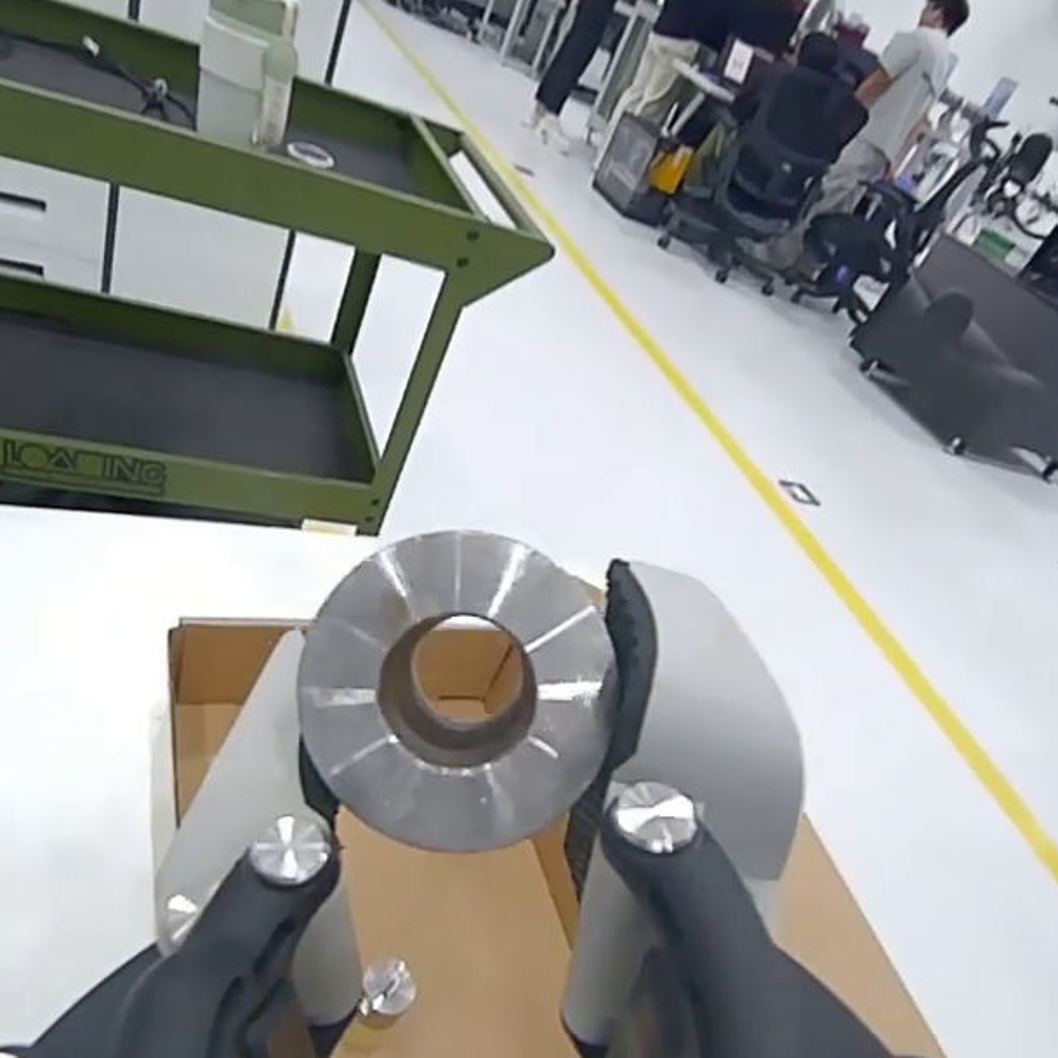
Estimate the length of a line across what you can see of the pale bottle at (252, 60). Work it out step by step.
Actual size ~ 8.4 cm
Edge pixels: (199, 52), (295, 68)
Apparent size = sqrt((295 - 199)**2 + (68 - 52)**2) = 97 px
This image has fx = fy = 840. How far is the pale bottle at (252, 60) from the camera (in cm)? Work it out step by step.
Distance from the camera = focal length * actual size / apparent size = 840 * 8.4 / 97 = 72.7 cm
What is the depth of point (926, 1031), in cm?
54.2
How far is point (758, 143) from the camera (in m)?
3.668
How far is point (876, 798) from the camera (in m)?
1.612
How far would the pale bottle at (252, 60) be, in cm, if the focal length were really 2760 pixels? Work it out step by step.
Distance from the camera = focal length * actual size / apparent size = 2760 * 8.4 / 97 = 239.0 cm
